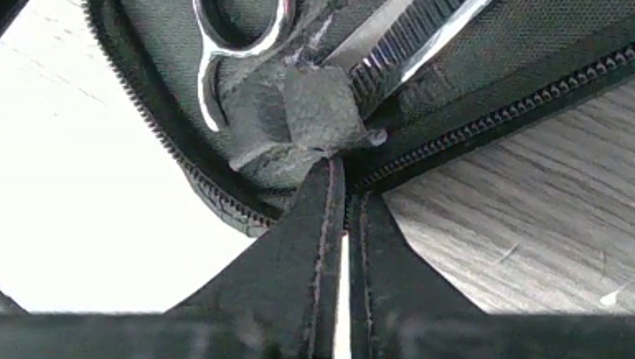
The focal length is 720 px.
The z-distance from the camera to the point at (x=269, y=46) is 5.7 in.
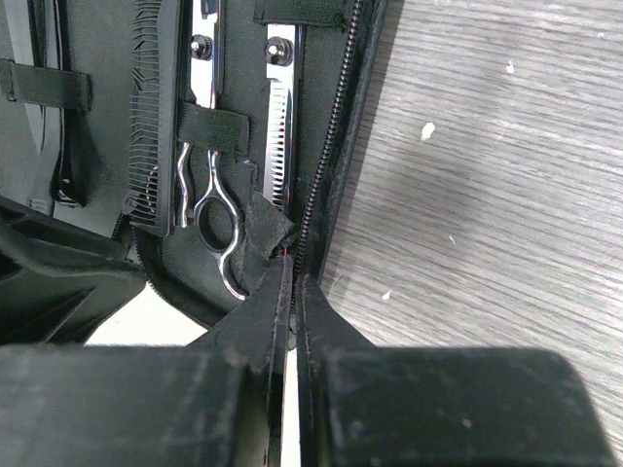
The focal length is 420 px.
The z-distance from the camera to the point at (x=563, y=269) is 5.2 in.
